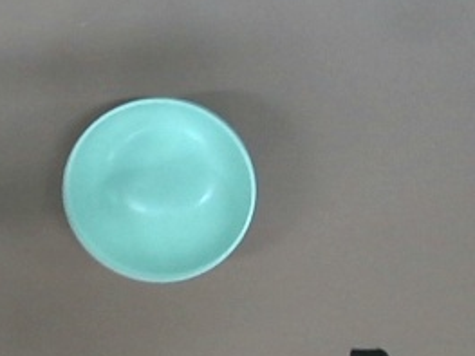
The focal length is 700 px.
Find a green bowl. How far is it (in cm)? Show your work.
Location: (159, 174)
Edge pixels: (64, 191), (255, 191)
Size in the image = 255 - 64 = 191 px
True size ≈ 14.0 cm
Distance from the camera = focal length · true size / size in the image = 700 · 14.0 / 191 = 51.3 cm
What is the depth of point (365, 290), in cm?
54.7
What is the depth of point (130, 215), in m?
0.529
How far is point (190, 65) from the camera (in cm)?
52.1
